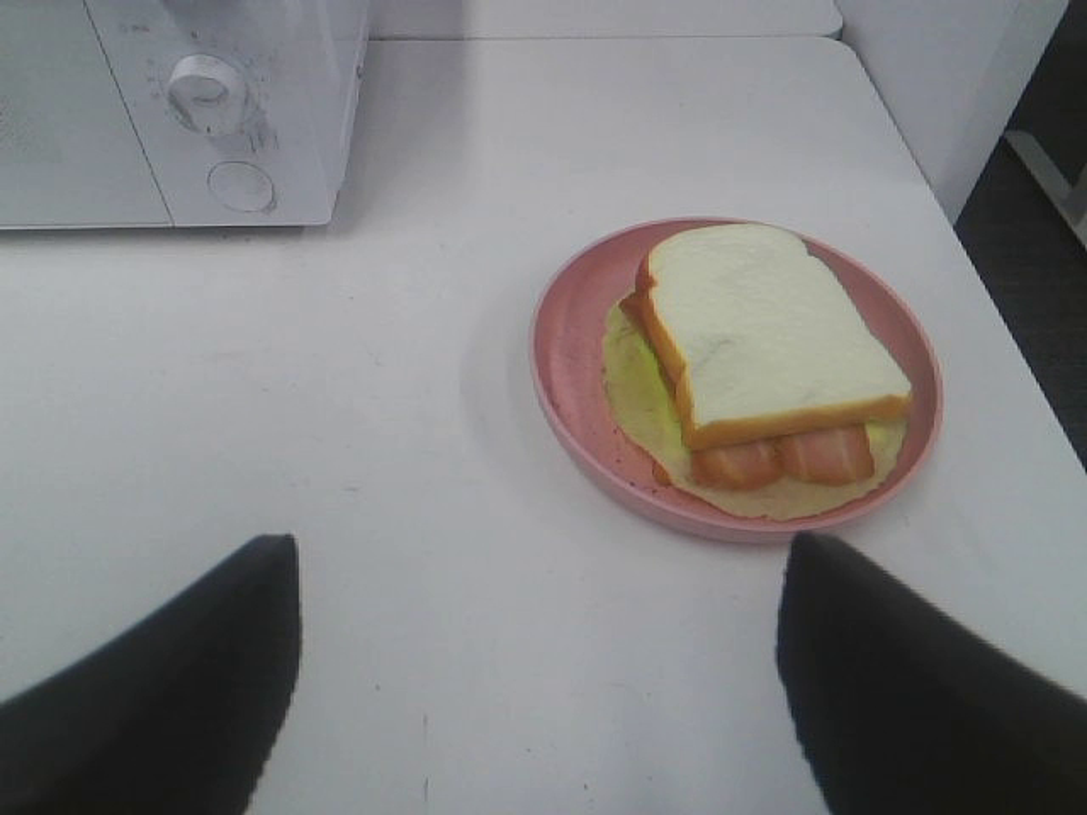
<question>If this photo were mirrored horizontally, which would appear on the left, the round button at column 240, row 185 or the sandwich?</question>
<answer>the sandwich</answer>
<question>If the knob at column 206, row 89 should be pushed toward the sandwich, do the fingers go on its left or right side in the camera image?</question>
<answer>left</answer>
<question>When sorting by increasing size, is it an error if the sandwich comes earlier than the round button at column 240, row 185?</question>
<answer>yes</answer>
<question>If this photo were printed mirror-reversed across a two-page spread, which page would the round button at column 240, row 185 be on, right or left?</question>
<answer>right</answer>
<question>Should the robot plan a wider path for the sandwich than for the round button at column 240, row 185?</question>
<answer>yes</answer>
<question>Which half of a mirrored copy of this photo contains the knob, left or right?</question>
<answer>right</answer>
